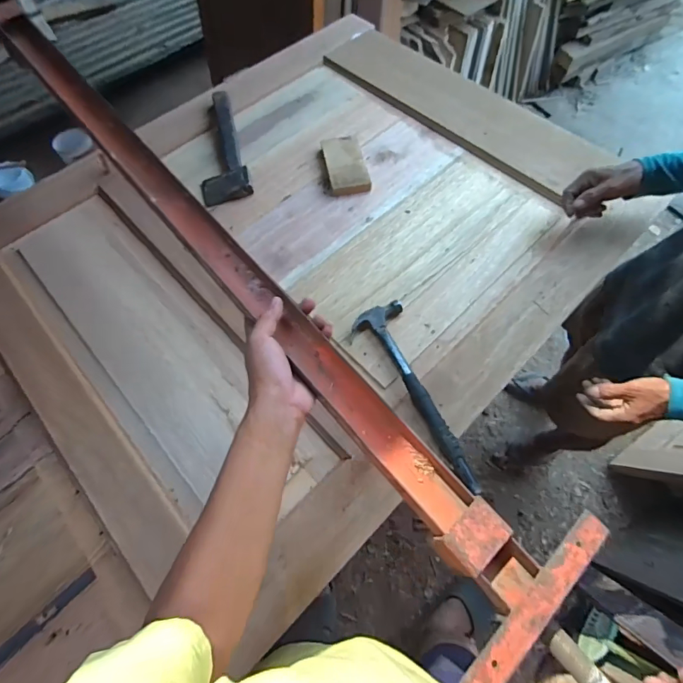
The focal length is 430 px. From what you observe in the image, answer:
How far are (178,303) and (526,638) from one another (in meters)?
0.693

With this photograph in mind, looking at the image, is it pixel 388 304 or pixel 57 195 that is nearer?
pixel 388 304

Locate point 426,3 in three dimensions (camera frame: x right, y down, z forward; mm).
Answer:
(349, -1384, 1658)

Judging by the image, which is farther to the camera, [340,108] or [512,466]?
[512,466]

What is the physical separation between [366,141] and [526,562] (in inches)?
34.47

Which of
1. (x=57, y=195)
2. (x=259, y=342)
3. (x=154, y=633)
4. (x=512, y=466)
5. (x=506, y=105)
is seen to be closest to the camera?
(x=154, y=633)

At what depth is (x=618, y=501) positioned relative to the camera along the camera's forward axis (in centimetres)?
144.4

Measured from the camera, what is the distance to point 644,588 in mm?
1206

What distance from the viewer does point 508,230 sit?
863 mm

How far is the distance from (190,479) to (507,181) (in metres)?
0.858

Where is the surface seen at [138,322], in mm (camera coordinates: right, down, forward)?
(-373, -38, 772)

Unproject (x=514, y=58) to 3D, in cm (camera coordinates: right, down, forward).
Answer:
(83.2, -137.1, 199.7)

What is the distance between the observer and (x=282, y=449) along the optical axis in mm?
451

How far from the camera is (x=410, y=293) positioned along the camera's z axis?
80.6 cm

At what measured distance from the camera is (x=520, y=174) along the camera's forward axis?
0.950 metres

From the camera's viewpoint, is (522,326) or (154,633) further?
(522,326)

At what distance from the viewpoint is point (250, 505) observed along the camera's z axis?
433 millimetres

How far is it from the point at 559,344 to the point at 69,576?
1638 mm

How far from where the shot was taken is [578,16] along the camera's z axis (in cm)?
201.9

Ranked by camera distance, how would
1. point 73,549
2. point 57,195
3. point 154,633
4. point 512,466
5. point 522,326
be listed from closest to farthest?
point 154,633
point 73,549
point 522,326
point 57,195
point 512,466

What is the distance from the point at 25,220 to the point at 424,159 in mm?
875

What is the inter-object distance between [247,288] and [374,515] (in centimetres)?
38.3

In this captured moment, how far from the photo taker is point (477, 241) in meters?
0.858
